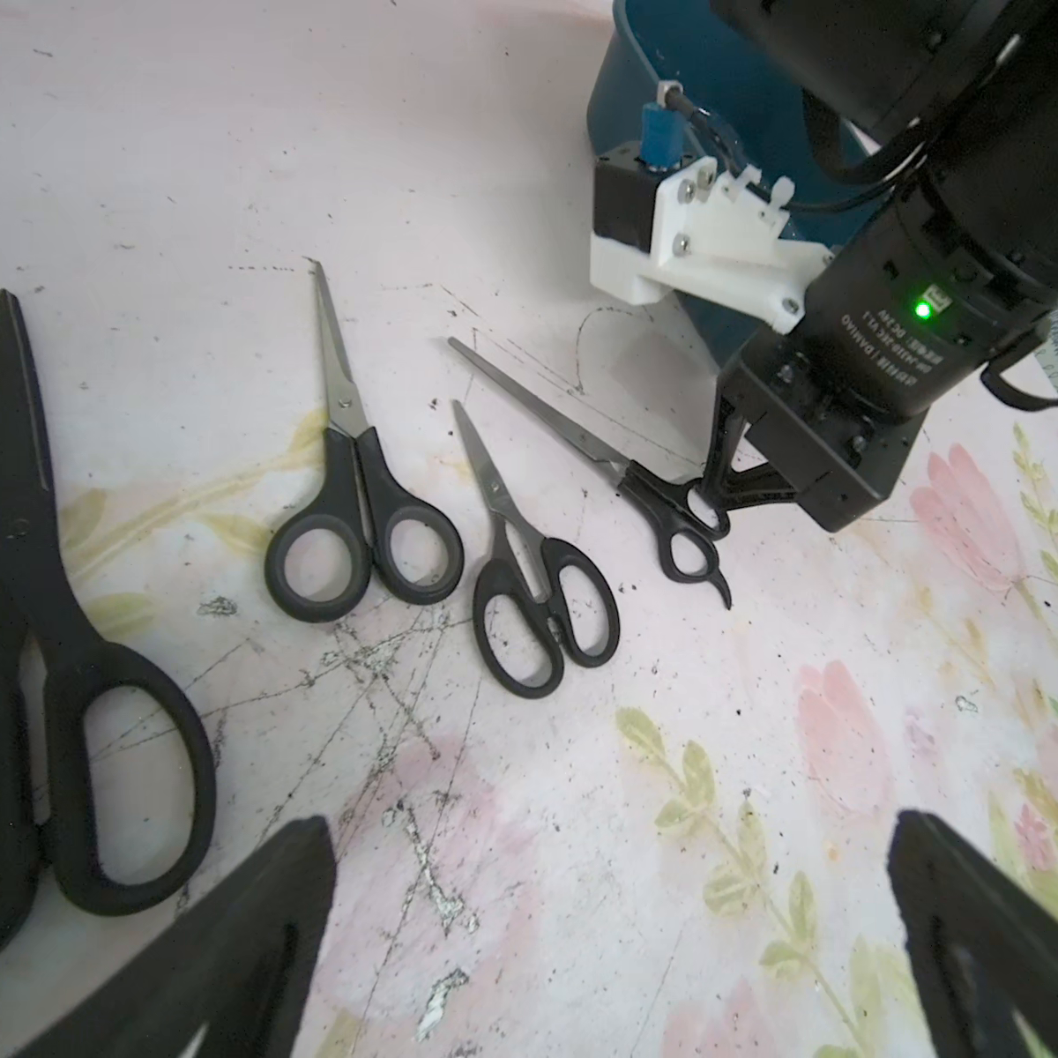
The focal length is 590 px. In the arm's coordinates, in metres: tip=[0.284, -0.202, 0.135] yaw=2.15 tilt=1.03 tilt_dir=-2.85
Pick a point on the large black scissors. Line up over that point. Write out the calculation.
Large black scissors: at (660, 497)
Going straight down, the gripper lands at: (450, 856)
Error right in the picture: about 0.079 m
Error up in the picture: about 0.139 m
Picture right, in the arm's axes = (cos(yaw), sin(yaw)) = (cos(2.15), sin(2.15)) = (-0.547, 0.837)
Picture up, in the arm's axes = (-sin(yaw), cos(yaw)) = (-0.837, -0.547)
Move = error right * picture right + error up * picture up = 0.079 * (-0.547, 0.837) + 0.139 * (-0.837, -0.547) = (-0.160, -0.010) m
Target = tip + move = (0.284, -0.202) + (-0.160, -0.010) = (0.124, -0.212) m
Length of the move = sqrt((-0.160)^2 + (-0.010)^2) = 0.160 m
Lined up before the move (within 0.02 m)? 0.160 >= 0.02, so no
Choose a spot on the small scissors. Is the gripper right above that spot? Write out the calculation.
Small scissors: at (502, 582)
Going straight down, the gripper lands at: (450, 856)
Error right in the picture: about 0.007 m
Error up in the picture: about 0.086 m
Picture right, in the arm's axes = (cos(yaw), sin(yaw)) = (cos(2.15), sin(2.15)) = (-0.547, 0.837)
Picture up, in the arm's axes = (-sin(yaw), cos(yaw)) = (-0.837, -0.547)
Move = error right * picture right + error up * picture up = 0.007 * (-0.547, 0.837) + 0.086 * (-0.837, -0.547) = (-0.076, -0.041) m
Target = tip + move = (0.284, -0.202) + (-0.076, -0.041) = (0.208, -0.243) m
Length of the move = sqrt((-0.076)^2 + (-0.041)^2) = 0.086 m
Lined up (within 0.02 m)? 0.086 >= 0.02, so no
